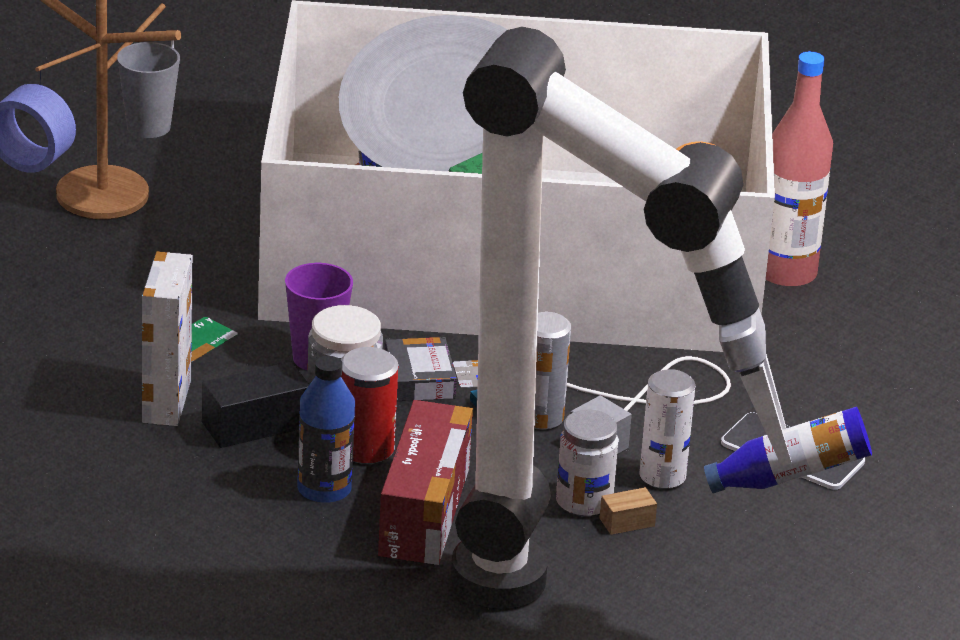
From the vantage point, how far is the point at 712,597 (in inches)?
156.57

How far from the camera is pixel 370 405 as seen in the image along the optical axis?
4.101 meters

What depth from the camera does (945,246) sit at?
15.127 ft

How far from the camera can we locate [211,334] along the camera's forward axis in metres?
4.355

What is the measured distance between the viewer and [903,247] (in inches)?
181.24

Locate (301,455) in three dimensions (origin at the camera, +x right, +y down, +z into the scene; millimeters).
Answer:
(-199, 151, 4069)

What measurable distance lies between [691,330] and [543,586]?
526 millimetres

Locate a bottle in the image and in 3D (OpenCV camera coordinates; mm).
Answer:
[326,434], at (-169, 126, 4035)

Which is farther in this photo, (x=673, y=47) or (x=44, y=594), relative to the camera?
(x=673, y=47)

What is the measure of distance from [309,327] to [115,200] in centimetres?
43.4

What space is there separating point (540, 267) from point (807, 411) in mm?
358

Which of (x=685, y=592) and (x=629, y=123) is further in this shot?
(x=685, y=592)

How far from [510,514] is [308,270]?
0.553 meters

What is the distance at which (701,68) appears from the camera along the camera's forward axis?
181.89 inches

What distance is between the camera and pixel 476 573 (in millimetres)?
3933

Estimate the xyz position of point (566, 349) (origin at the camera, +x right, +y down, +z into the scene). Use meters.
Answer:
(0.099, 0.034, 4.175)

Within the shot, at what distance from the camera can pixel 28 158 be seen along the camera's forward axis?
4.397m

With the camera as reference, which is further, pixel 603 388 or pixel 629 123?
pixel 603 388
